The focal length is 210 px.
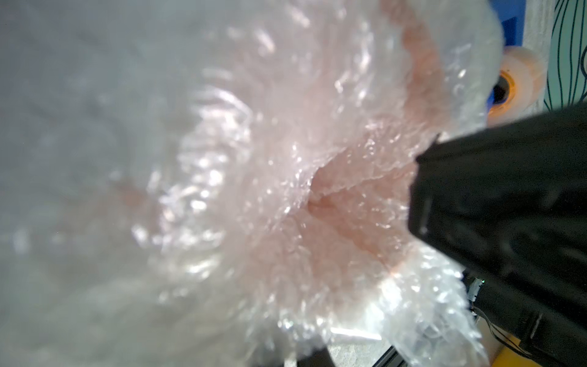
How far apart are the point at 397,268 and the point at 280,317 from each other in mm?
52

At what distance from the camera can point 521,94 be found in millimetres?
141

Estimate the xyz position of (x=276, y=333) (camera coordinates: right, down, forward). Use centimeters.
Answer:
(-0.4, 4.3, 6.4)

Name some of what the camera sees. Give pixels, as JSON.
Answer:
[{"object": "mug", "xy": [349, 191]}, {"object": "bubble wrap", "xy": [285, 159]}]

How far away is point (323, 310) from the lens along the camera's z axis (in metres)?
0.072

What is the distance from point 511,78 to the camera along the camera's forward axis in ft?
0.457

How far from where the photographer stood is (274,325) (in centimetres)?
6.5

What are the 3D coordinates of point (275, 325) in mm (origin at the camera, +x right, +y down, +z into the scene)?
(-5, 41, 65)

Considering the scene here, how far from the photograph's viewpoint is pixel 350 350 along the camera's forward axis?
23.8 centimetres

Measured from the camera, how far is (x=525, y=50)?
0.453ft

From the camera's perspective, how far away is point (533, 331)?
281mm

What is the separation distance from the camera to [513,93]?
0.467 feet
